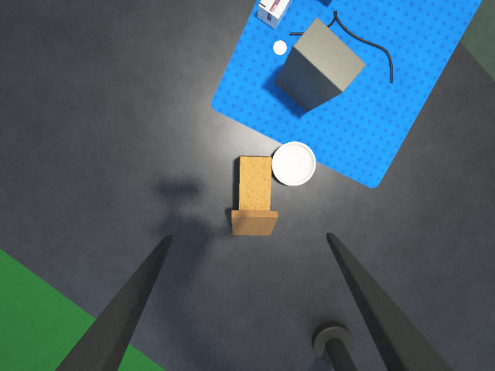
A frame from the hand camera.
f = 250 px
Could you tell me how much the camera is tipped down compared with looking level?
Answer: around 82 degrees
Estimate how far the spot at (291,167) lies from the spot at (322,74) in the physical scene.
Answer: around 8.4 inches
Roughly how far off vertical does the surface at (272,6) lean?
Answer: around 90 degrees
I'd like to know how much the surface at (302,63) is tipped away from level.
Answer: around 90 degrees
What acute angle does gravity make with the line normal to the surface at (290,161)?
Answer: around 0 degrees
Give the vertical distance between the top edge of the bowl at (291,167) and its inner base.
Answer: around 1.1 inches
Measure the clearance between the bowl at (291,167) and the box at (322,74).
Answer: around 2.5 inches
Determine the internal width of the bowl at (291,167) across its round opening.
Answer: around 3.1 inches
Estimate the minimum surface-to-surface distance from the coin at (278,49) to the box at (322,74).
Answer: around 0.9 inches
